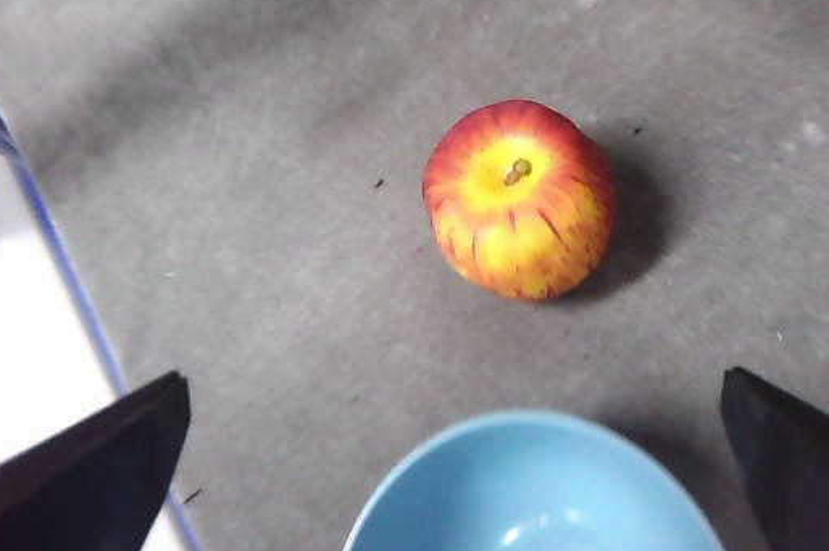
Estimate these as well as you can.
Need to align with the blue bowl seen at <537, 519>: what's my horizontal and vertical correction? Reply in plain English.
Shift it 2.9 cm right and 12.4 cm down.
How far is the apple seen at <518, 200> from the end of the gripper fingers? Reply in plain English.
About 13.8 cm from the apple seen at <518, 200>.
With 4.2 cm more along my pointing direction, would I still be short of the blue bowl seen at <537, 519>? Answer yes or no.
Yes.
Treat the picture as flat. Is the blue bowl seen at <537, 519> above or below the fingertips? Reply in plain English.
The blue bowl seen at <537, 519> appears below the fingertips in the picture.
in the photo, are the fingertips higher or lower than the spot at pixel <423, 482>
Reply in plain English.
In the photo, the fingertips appear higher than the spot at pixel <423, 482>.
